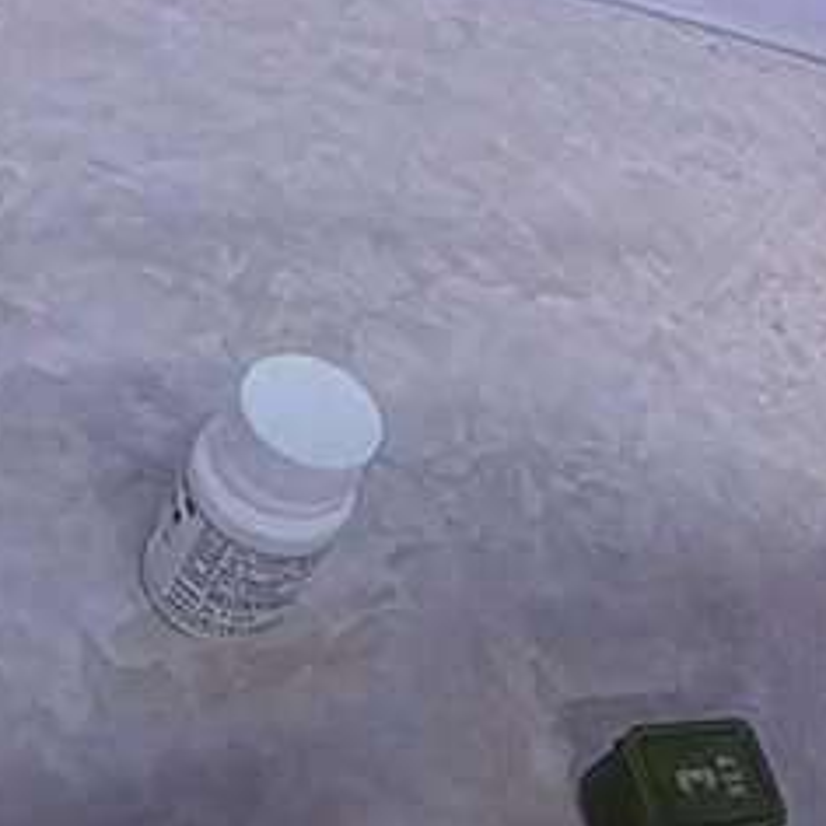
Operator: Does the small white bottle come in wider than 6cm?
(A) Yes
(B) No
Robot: B
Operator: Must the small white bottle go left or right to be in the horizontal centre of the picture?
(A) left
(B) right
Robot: B
